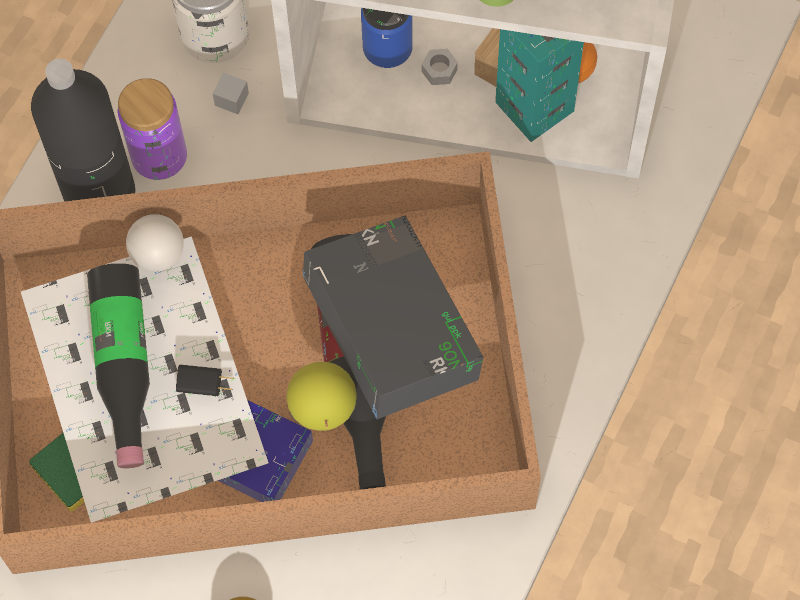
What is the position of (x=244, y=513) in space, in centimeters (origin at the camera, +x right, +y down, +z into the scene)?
(-16.9, 23.3, 234.7)

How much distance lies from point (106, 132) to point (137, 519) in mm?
438

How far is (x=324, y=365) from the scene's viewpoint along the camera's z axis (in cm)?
240.2

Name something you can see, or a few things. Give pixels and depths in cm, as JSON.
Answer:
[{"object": "ball", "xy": [154, 242], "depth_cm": 247.8}, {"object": "charger", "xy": [199, 380], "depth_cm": 245.7}]

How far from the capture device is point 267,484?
244.1 cm

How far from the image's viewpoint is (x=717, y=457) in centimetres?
315.3

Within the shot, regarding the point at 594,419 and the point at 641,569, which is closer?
the point at 594,419

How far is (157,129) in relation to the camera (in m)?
2.51

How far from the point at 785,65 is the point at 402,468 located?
1227 millimetres

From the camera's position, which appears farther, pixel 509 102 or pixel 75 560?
pixel 509 102

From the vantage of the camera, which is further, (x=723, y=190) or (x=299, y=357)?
(x=723, y=190)

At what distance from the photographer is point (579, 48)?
2.48 m

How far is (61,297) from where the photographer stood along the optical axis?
2.52 metres

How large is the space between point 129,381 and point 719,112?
0.80 metres

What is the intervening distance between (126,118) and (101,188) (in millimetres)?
89

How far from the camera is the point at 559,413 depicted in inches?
98.92

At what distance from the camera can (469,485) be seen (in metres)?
2.36

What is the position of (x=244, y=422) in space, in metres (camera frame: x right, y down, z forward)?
(-0.178, 0.140, 2.463)
